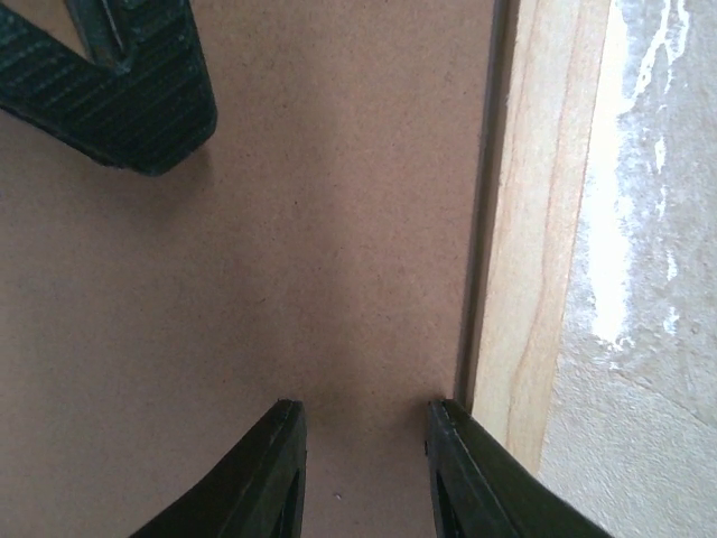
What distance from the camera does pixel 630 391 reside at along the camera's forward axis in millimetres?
100

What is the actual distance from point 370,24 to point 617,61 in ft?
0.17

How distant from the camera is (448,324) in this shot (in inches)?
3.87

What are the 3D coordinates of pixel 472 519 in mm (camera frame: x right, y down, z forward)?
(17, 37, 64)

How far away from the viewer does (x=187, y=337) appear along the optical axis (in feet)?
0.35

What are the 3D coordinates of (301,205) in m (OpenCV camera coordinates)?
(-0.013, -0.014, 0.096)

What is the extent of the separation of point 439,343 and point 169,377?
6.7cm

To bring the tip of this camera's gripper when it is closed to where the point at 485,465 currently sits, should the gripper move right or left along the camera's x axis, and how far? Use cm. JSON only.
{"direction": "right", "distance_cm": 1.7}

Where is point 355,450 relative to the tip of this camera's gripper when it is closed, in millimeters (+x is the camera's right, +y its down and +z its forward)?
(-2, 10, 12)

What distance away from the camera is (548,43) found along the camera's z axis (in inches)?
3.43

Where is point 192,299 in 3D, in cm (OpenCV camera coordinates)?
(-4.0, 0.7, 10.4)

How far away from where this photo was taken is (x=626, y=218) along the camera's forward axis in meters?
0.09

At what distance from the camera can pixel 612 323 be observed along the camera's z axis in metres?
0.10

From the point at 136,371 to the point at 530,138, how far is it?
10.8 centimetres

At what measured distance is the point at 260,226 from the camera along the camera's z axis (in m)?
0.10

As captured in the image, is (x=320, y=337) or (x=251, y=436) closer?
(x=251, y=436)

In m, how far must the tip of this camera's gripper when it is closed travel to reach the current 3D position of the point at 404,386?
0.01

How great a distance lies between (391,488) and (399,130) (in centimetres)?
8.6

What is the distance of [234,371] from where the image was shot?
10.6 cm

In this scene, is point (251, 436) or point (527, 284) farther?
point (527, 284)

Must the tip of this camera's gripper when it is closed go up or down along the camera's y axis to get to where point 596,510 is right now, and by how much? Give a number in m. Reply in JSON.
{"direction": "down", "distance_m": 0.026}

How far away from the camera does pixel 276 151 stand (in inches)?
3.73

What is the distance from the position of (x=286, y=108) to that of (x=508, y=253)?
5.7 centimetres

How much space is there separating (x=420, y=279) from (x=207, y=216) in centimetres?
5.0
